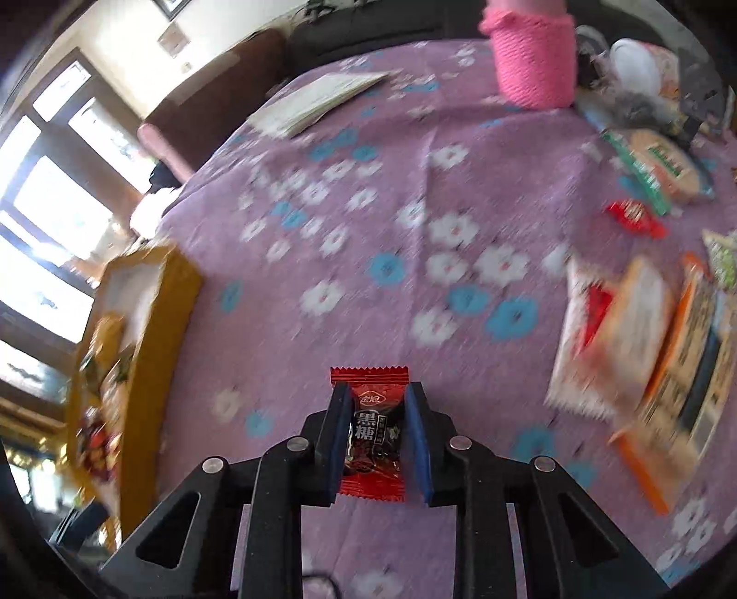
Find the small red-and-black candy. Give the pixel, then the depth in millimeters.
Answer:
[374,433], 110 millimeters

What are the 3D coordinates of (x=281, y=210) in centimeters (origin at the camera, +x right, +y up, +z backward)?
(-8.0, 9.0, -22.1)

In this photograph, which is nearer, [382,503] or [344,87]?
[382,503]

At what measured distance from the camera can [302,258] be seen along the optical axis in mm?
189

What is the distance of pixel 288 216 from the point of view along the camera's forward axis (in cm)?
21.4

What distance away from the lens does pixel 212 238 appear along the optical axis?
24.7cm

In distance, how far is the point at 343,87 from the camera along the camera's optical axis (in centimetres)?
30.2

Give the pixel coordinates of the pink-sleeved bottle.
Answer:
(535,55)

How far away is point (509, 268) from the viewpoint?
137mm

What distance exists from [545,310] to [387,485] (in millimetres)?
112

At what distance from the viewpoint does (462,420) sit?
4.73 inches

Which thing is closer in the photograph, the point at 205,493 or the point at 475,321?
the point at 205,493

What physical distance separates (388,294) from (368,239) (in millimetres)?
42

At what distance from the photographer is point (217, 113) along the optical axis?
909mm

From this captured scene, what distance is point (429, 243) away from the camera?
0.519 feet

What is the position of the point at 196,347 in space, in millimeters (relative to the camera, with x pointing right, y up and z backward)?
(-146, -24, -197)

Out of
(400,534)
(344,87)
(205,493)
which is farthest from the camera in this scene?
(344,87)

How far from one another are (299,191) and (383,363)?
0.167 meters

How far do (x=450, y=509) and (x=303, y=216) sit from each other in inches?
8.43

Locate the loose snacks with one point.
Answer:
[636, 332]
